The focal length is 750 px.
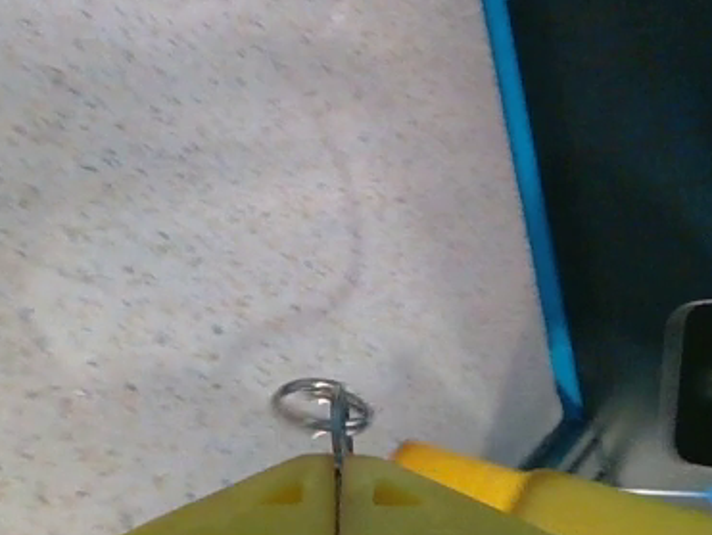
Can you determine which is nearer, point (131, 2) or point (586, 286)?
point (131, 2)

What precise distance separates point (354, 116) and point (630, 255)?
31.4 cm

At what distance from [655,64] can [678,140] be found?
0.201 ft

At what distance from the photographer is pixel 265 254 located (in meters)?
0.321

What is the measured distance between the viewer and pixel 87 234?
24.7cm

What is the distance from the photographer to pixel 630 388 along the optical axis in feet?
2.041

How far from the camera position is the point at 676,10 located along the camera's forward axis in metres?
0.556

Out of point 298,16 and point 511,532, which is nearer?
point 511,532

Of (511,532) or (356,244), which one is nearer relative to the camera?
(511,532)

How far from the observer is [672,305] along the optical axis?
0.593 metres

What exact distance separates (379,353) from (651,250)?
31.0 cm

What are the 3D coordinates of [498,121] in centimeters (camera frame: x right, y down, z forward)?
(10.5, -10.9, 55.5)

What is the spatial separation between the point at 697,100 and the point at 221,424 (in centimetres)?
44.9

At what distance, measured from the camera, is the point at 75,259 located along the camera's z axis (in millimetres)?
242

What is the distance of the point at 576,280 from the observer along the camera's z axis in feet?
2.073

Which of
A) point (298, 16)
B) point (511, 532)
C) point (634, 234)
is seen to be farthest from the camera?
point (634, 234)

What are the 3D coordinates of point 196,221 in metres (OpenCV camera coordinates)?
(-0.062, -0.018, 0.289)

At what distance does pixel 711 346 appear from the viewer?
0.625ft

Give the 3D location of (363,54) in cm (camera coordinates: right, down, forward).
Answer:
(0.4, -11.8, 40.7)

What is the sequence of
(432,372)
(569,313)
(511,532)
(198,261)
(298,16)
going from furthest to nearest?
1. (569,313)
2. (432,372)
3. (298,16)
4. (198,261)
5. (511,532)

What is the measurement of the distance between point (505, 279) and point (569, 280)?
0.131m

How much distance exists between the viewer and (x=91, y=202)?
249 millimetres

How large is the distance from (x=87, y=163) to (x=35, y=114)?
0.024m
